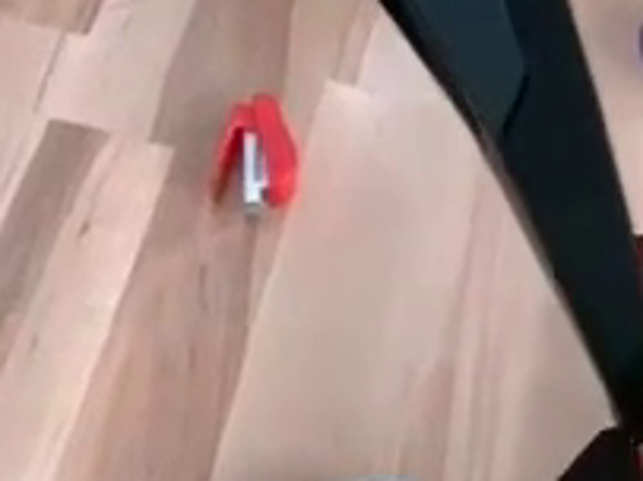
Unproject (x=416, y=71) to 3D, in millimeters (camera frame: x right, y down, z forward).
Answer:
(40, -69, 426)

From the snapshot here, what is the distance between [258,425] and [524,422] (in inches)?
3.51

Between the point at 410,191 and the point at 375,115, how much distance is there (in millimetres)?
37

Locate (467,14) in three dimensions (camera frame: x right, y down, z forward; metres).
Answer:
(0.014, -0.022, 0.100)

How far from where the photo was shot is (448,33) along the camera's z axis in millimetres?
100

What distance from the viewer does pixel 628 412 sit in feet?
0.34

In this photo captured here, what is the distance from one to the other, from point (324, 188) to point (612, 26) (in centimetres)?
15.9

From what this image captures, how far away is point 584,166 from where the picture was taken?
10.1 centimetres

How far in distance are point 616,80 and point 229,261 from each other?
7.24 inches

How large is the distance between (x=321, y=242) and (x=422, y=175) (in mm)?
50

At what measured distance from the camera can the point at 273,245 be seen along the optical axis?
1.244 ft

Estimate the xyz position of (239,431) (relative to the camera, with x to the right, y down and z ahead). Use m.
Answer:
(-0.024, 0.062, 0.343)

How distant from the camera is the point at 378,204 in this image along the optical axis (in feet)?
1.28

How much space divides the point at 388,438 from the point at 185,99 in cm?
15.2

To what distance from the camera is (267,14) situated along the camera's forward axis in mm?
435

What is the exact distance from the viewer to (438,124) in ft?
1.35

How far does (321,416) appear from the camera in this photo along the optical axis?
34.7cm

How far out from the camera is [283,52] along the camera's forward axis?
0.42m
